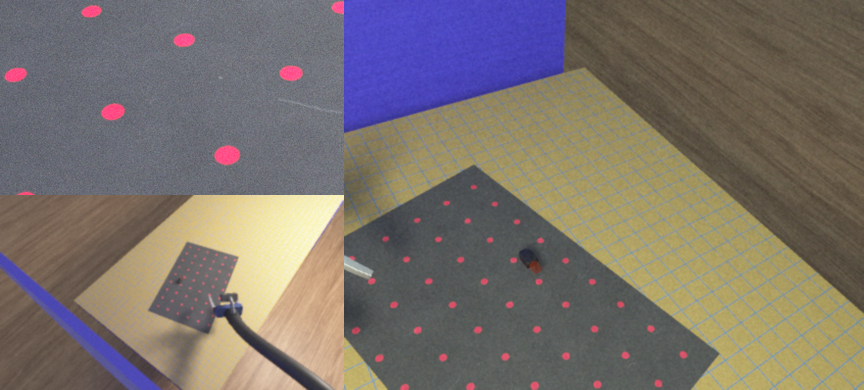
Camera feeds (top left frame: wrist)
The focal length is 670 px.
What's the range from the camera to the point at (50, 123) in meters? Number only. Answer: 0.261
Less than 0.44 m between the lens and the point at (38, 168)? Answer: yes
Between the point at (20, 42) and the point at (319, 190), what's closest to the camera? Answer: point at (319, 190)
